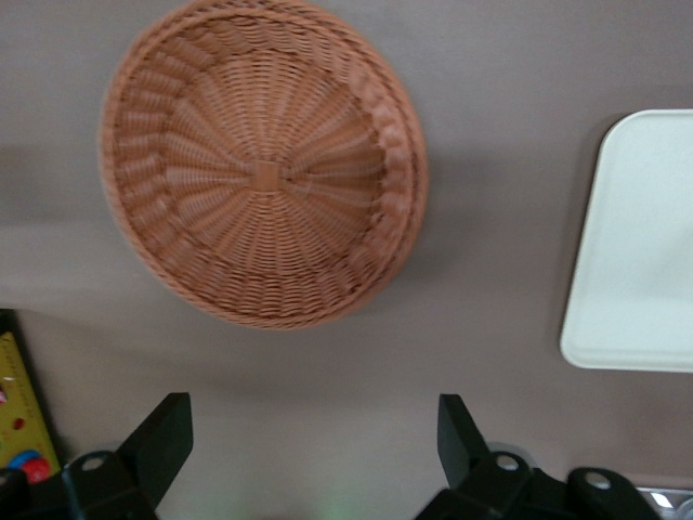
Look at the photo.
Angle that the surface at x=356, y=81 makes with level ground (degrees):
56
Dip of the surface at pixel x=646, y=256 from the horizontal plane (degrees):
1
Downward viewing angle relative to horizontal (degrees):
68
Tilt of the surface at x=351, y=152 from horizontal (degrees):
4
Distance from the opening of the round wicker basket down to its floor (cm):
4.8
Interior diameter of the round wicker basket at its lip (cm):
27.2
